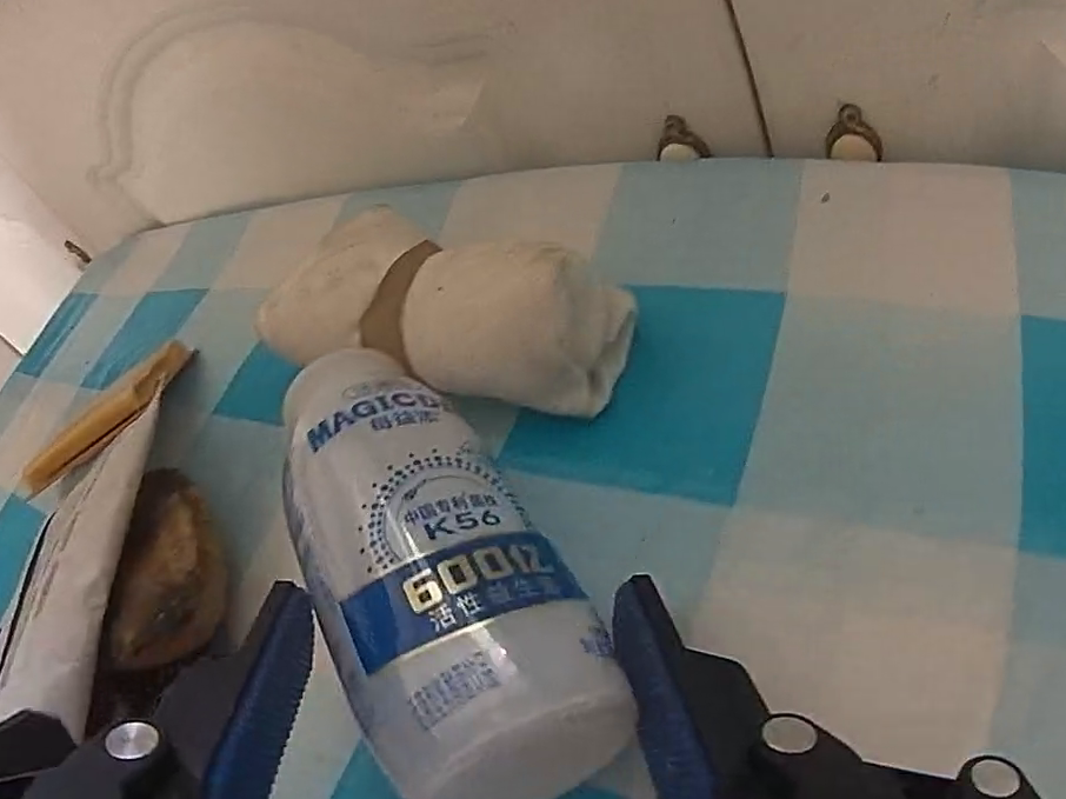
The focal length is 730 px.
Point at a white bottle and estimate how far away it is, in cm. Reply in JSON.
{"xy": [488, 692], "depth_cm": 9.2}
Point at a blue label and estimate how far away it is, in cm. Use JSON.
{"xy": [422, 601], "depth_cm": 10.1}
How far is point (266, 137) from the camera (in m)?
0.272
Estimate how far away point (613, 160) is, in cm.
22.0
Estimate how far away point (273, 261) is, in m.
0.269
